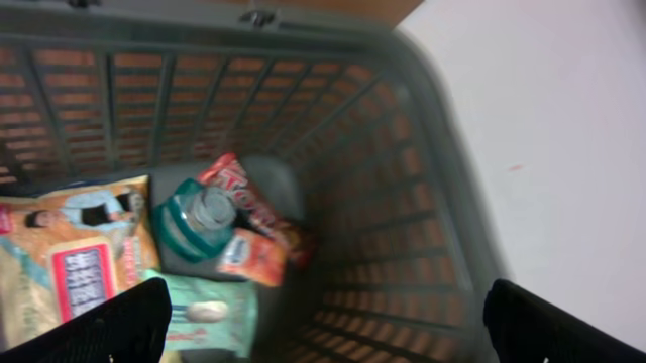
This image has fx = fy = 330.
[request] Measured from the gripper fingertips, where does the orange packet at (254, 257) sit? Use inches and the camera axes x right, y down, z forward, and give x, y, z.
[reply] (-3.3, 2.2, 11.6)
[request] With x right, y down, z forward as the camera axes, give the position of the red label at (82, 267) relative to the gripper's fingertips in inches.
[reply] (-8.8, 1.8, 8.0)
